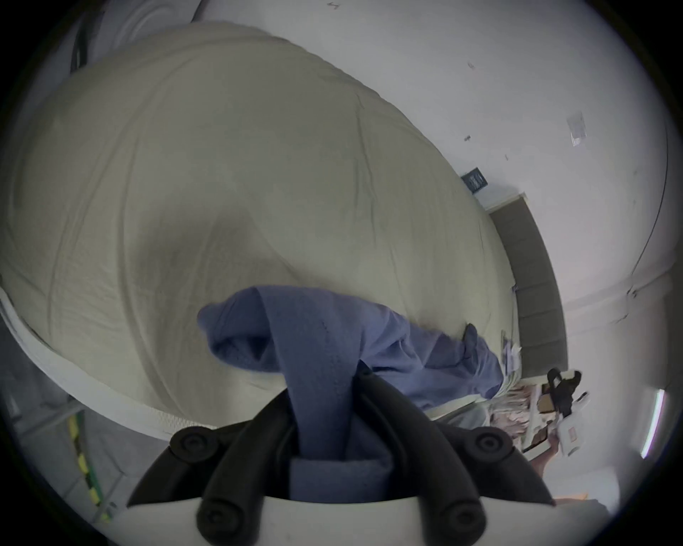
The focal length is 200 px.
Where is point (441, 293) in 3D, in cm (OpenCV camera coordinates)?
(23.1, 4.5, 42.9)

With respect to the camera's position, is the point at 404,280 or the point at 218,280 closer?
the point at 218,280

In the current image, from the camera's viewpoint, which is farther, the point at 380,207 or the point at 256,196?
the point at 380,207

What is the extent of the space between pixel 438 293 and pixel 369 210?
0.782 feet

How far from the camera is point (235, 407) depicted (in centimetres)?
16.0

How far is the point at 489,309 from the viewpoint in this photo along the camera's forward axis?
612 millimetres

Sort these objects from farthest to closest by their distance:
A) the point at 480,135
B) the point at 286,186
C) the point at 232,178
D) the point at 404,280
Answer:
the point at 480,135
the point at 404,280
the point at 286,186
the point at 232,178

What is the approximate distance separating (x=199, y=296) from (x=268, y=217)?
13.1 centimetres

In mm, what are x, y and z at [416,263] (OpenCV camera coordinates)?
(156, -20, 402)

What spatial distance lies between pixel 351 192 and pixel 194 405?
0.392m

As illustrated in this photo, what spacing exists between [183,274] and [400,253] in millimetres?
352

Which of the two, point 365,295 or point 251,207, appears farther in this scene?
point 365,295

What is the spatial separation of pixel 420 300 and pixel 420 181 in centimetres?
40.4

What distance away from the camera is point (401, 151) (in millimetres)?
573

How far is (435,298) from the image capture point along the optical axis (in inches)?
16.05

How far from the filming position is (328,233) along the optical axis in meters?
0.296

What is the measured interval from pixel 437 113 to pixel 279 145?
39.14 inches

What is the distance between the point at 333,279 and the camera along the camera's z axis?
0.276 m

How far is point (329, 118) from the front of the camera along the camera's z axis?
1.351 ft

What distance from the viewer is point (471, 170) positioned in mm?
1029

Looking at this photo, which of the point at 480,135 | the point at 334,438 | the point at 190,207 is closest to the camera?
the point at 334,438

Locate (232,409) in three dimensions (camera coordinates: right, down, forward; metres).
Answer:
(-0.112, 0.140, 0.158)

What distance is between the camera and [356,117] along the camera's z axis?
19.61 inches
